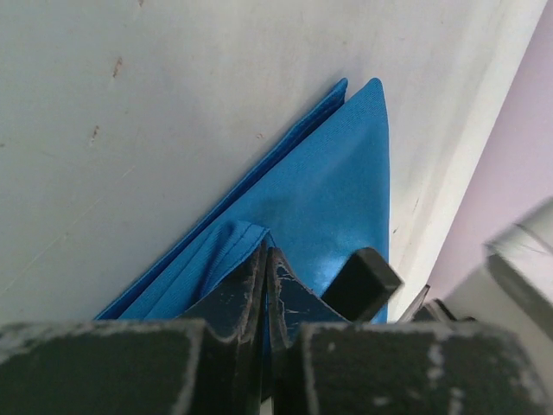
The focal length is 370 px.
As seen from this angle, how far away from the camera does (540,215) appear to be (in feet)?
0.313

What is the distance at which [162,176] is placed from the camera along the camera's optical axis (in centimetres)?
10.0

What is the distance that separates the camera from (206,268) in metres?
0.125

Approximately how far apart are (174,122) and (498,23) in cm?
36.5

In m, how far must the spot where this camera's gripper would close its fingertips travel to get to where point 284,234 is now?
0.013

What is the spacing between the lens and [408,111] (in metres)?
0.238

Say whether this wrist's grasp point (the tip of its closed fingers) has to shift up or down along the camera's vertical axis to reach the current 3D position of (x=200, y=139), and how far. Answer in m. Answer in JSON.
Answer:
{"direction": "up", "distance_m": 0.038}

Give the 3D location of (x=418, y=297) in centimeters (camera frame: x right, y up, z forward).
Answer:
(26.7, -17.0, 70.1)

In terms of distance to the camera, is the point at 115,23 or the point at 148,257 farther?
the point at 148,257

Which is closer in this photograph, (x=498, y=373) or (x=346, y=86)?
(x=498, y=373)

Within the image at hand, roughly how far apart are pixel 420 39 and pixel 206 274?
175 millimetres

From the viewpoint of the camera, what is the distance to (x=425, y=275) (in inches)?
26.00

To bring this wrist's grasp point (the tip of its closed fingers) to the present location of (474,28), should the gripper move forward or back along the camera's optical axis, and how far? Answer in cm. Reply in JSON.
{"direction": "forward", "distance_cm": 13.7}

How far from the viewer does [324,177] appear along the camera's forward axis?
0.161 metres

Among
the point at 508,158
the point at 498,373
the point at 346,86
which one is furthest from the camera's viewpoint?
the point at 508,158

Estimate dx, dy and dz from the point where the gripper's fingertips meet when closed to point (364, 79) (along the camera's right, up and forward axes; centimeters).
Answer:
(4.5, 7.8, 2.3)

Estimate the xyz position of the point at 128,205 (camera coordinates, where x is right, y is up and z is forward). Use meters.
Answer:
(-0.038, 0.001, 0.095)

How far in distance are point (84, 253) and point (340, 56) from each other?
0.117 meters

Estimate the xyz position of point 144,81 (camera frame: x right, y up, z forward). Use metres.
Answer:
(-0.030, 0.029, 0.085)

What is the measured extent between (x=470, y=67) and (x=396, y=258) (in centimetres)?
19.5

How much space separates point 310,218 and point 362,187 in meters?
0.040

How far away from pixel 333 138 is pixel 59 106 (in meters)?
0.108

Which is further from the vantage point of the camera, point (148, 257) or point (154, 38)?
point (148, 257)

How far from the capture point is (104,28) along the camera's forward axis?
73 millimetres

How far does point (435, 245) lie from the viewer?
608 millimetres

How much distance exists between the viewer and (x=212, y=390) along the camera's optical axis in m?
0.040

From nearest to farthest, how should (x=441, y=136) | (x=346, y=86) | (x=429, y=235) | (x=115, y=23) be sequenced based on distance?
1. (x=115, y=23)
2. (x=346, y=86)
3. (x=441, y=136)
4. (x=429, y=235)
